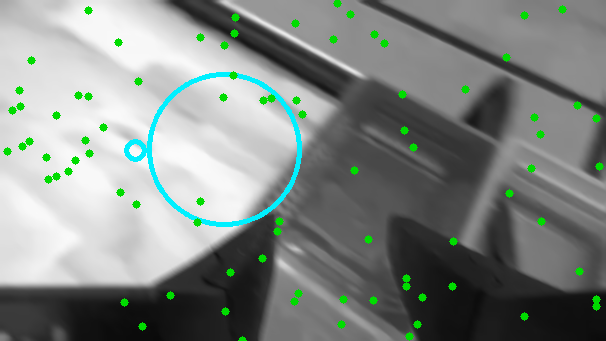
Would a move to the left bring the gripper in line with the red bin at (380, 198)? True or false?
false

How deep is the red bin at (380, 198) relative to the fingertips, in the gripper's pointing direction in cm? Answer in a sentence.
The approach depth from the fingertips to the red bin at (380, 198) is about 13.2 cm.

